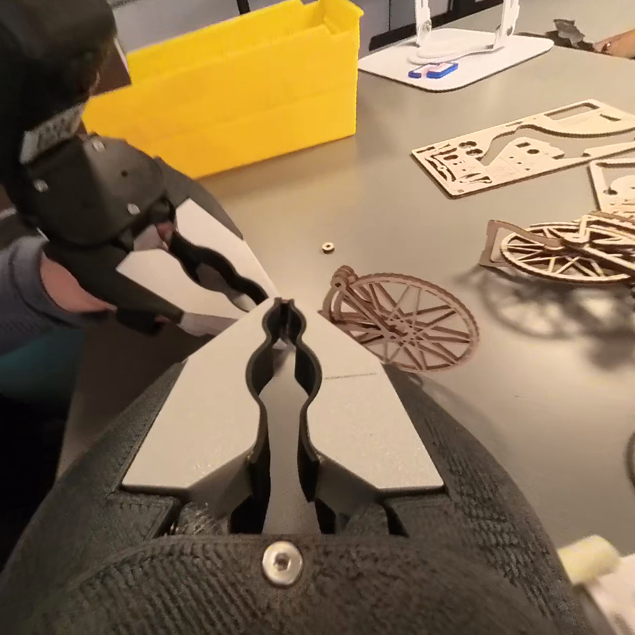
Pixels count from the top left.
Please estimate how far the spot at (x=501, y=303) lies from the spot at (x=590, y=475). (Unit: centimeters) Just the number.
9.6
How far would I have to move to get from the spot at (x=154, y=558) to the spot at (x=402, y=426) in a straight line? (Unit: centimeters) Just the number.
5.5
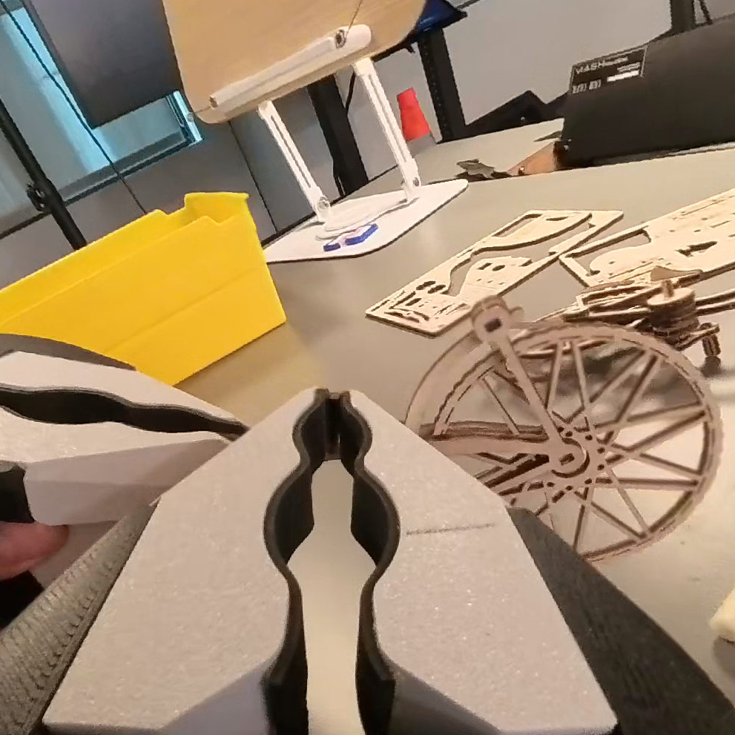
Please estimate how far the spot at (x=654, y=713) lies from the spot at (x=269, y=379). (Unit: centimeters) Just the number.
36.9
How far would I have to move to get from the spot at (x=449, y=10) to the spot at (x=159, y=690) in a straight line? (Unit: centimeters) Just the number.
191.7
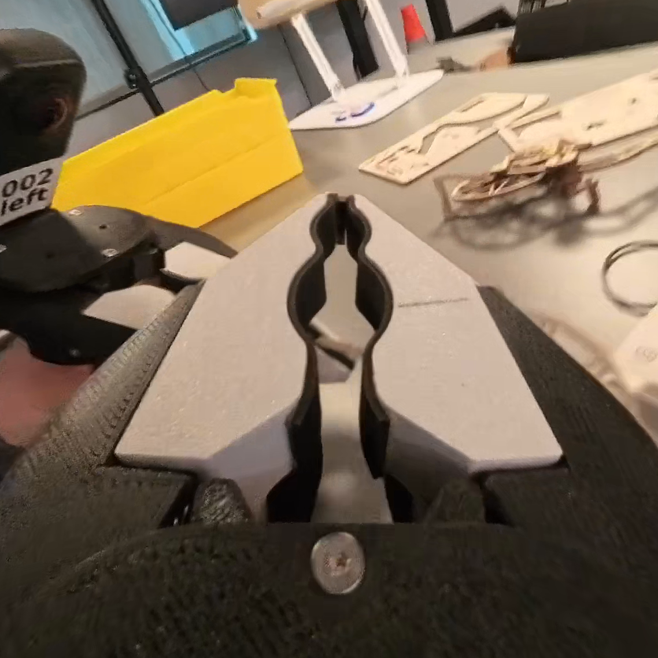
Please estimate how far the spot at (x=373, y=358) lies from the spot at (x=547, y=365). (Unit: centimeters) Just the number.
2.9
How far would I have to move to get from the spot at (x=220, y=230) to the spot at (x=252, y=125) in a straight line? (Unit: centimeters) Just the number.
11.3
